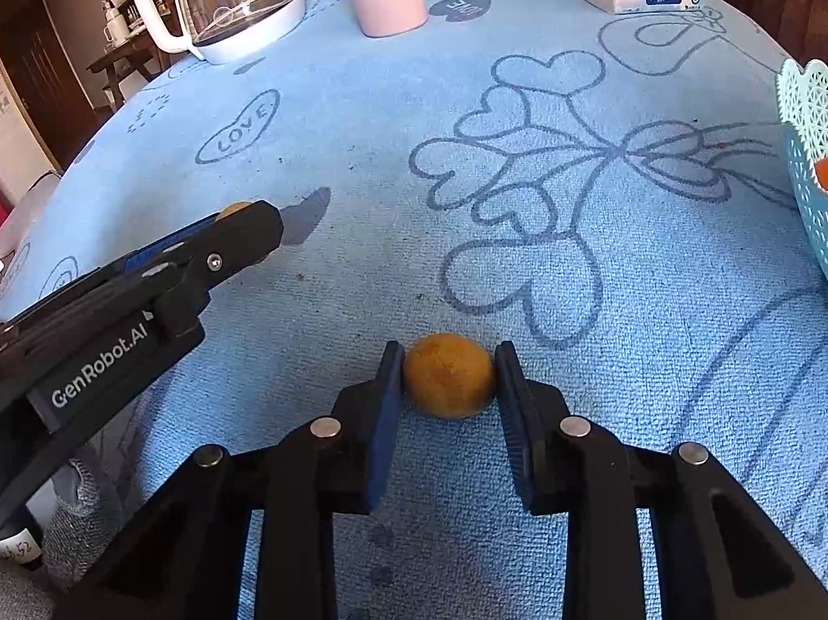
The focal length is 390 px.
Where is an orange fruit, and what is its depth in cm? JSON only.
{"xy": [448, 375], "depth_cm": 10.5}
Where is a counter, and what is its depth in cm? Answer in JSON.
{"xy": [387, 144], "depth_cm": 20.4}
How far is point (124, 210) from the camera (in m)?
0.217
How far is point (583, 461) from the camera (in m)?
0.067
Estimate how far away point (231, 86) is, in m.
0.298
